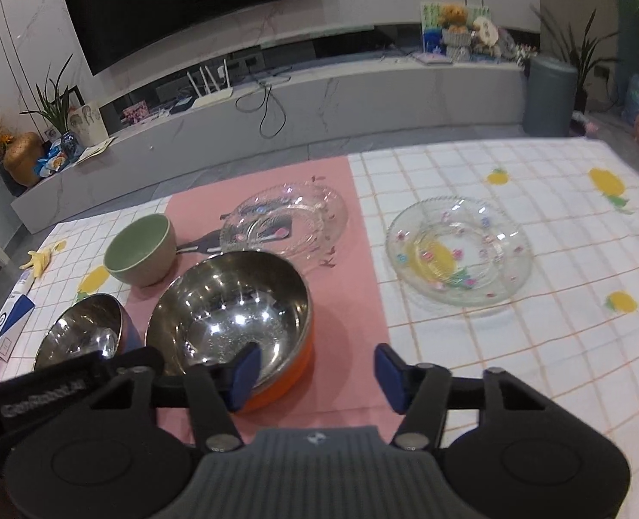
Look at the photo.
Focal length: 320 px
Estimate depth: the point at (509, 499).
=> 3.5 cm
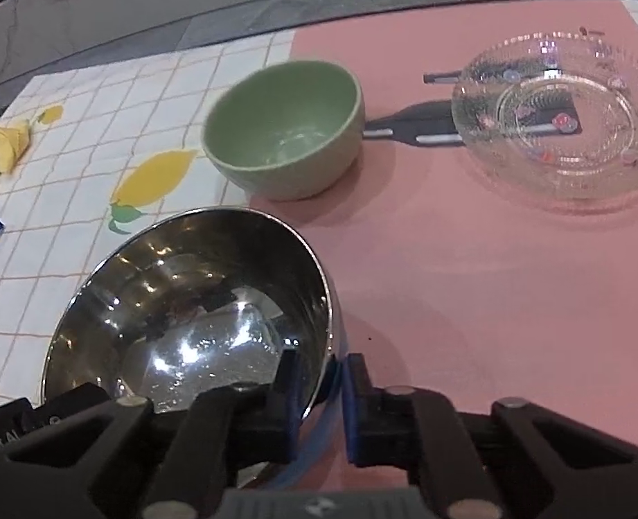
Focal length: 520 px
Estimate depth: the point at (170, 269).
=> 20.5 cm
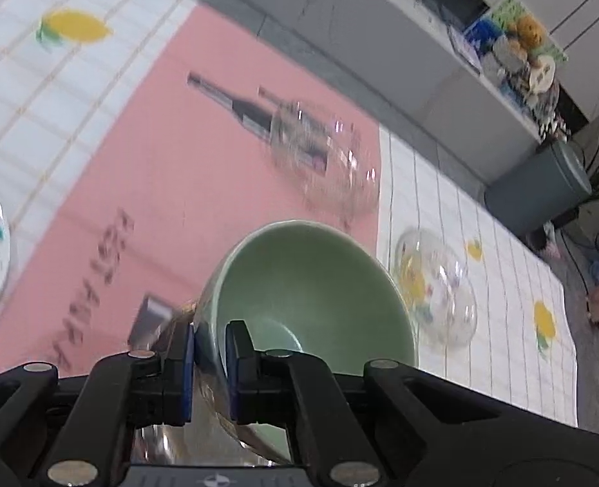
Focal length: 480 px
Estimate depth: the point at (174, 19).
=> 49.0 cm
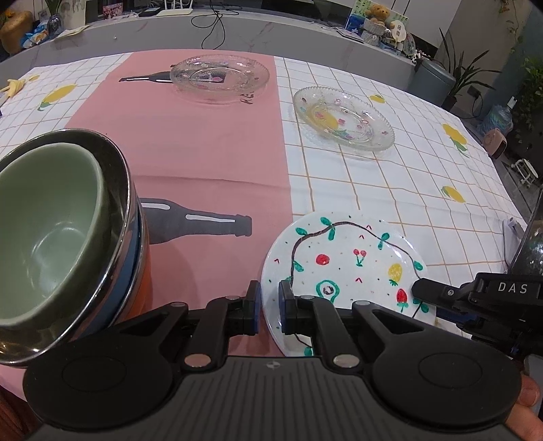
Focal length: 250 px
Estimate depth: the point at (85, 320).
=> 6.5 cm
